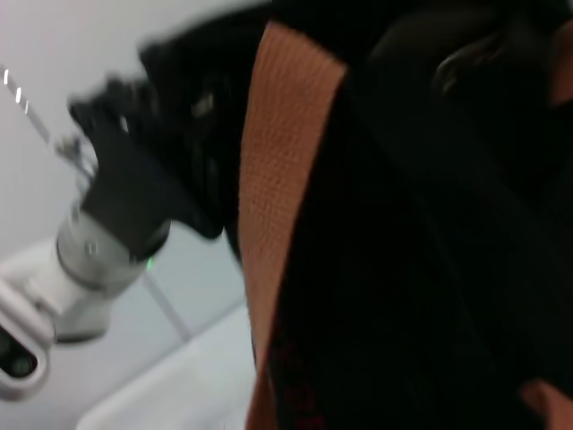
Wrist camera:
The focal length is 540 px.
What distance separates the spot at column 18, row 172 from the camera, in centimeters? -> Approx. 71 cm.
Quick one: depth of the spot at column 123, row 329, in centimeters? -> Approx. 77 cm.
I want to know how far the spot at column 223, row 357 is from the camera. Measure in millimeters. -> Approx. 745 mm.
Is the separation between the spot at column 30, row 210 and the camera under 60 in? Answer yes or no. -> Yes.
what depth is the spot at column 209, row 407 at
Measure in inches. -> Approx. 27 in.
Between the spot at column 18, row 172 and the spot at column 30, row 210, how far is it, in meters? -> Approx. 0.05 m.
